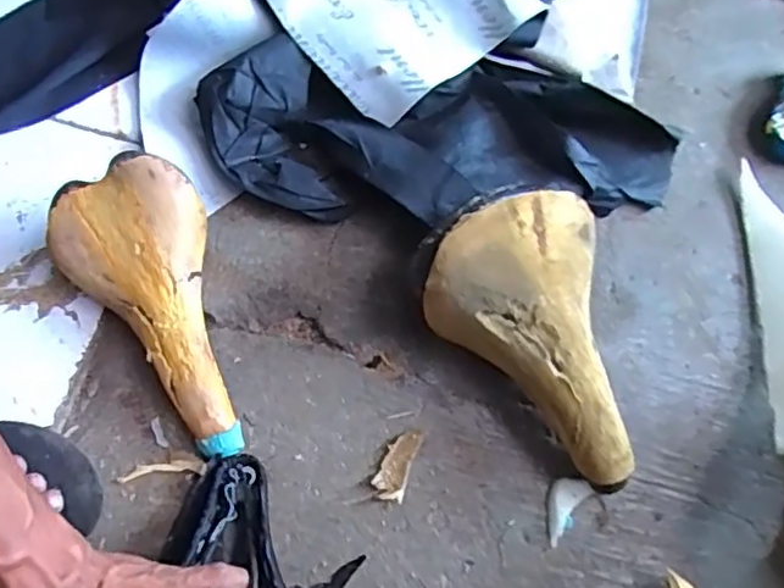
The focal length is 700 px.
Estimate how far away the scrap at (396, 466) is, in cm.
56.0
